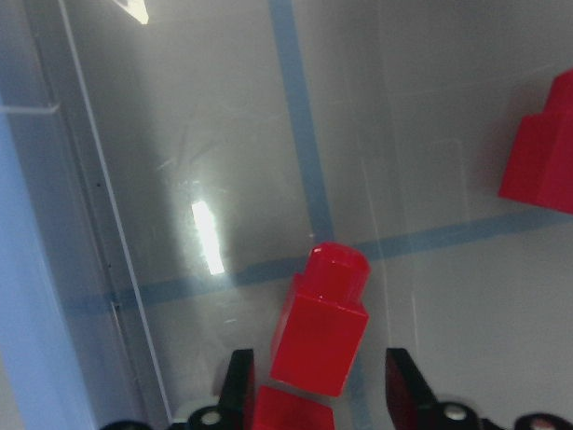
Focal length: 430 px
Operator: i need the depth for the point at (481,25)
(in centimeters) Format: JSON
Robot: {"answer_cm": 20.2}
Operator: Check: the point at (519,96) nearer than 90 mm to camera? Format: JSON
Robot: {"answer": false}
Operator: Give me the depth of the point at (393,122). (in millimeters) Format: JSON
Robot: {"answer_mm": 208}
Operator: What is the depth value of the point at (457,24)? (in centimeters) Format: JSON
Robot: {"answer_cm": 20.2}
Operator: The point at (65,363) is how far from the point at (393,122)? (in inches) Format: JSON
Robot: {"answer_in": 7.3}
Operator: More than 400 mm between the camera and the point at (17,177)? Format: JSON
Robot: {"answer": false}
